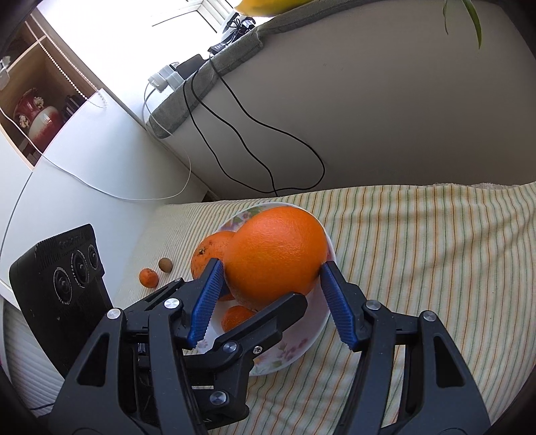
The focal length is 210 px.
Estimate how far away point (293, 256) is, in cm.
11.5
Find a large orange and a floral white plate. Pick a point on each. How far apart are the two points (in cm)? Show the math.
Large orange: pixel (276, 256), depth ≈ 11.3 cm
Floral white plate: pixel (302, 334), depth ≈ 13.4 cm
Offset across the image ≈ 7.1 cm
Depth offset = 13.4 - 11.3 = 2.1 cm
Total distance = √(offset across the image² + depth offset²) = √(7.1² + 2.1²) = 7.4 cm
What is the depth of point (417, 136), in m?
0.263
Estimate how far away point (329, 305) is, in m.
0.098
